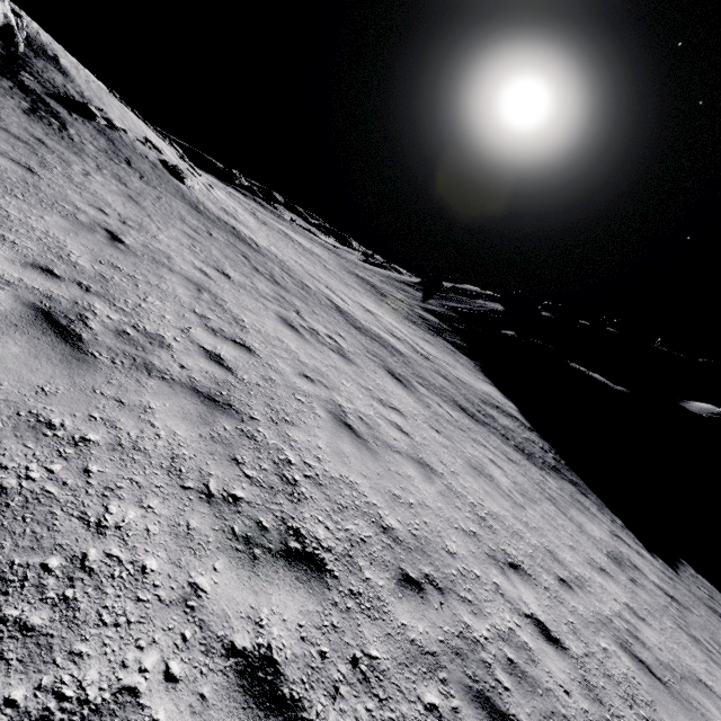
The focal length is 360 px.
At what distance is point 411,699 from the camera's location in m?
2.82

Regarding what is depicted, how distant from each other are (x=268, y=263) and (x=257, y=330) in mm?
8853

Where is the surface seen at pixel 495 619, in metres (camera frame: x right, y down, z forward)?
(1.61, 3.08, 4.30)

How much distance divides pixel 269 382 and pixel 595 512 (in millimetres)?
13149

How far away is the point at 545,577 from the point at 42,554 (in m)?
6.86

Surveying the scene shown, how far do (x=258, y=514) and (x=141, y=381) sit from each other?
78.7 inches

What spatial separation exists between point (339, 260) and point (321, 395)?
129 feet

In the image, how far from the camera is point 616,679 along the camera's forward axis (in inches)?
189

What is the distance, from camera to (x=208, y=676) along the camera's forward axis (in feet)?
7.08

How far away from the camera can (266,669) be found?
2.38 metres

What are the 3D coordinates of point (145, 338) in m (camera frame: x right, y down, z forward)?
(-2.84, -0.29, 4.78)

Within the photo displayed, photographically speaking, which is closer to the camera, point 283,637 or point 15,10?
point 283,637

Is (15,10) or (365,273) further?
(365,273)

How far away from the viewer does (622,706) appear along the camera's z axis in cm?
438

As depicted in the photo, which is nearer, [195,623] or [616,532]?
[195,623]

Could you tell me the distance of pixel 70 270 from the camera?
16.6 ft

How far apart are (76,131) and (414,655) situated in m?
17.5

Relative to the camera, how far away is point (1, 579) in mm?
1960

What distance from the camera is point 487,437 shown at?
12.7m

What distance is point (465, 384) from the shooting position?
66.6 ft

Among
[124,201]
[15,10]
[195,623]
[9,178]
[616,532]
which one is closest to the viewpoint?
[195,623]

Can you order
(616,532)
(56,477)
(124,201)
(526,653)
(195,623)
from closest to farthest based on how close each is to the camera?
1. (195,623)
2. (56,477)
3. (526,653)
4. (124,201)
5. (616,532)

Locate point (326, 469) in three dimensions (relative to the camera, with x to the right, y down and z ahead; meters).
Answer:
(-0.46, 1.44, 4.78)
